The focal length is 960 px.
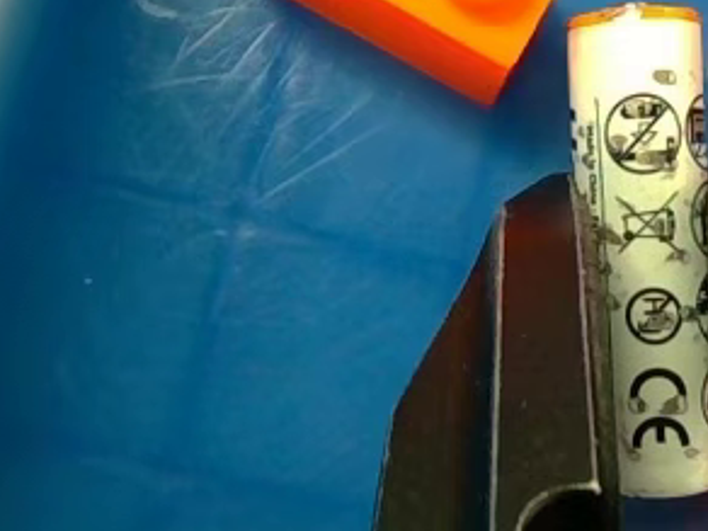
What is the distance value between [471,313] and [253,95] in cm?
4.5

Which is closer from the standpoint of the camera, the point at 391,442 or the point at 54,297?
the point at 391,442

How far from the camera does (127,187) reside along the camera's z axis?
0.357ft

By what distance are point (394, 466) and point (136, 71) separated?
62 millimetres

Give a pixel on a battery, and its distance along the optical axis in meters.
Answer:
[648,265], 0.092 meters

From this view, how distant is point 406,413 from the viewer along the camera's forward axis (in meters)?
0.069

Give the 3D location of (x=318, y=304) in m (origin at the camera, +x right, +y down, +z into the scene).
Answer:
(-0.004, 0.004, 0.108)

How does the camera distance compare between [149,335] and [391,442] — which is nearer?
[391,442]

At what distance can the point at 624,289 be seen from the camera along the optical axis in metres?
0.093

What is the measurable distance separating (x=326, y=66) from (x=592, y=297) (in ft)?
0.153

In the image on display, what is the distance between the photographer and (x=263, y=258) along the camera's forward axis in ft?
0.356

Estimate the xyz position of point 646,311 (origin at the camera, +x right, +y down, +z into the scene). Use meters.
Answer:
(0.029, 0.005, 0.092)

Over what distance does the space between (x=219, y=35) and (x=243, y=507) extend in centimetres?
5.2

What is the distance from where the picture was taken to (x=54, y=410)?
0.351 feet

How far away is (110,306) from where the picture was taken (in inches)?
4.24

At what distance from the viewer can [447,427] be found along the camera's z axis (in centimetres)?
6.7

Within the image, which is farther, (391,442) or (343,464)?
(343,464)

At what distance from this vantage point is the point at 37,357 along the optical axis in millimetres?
107
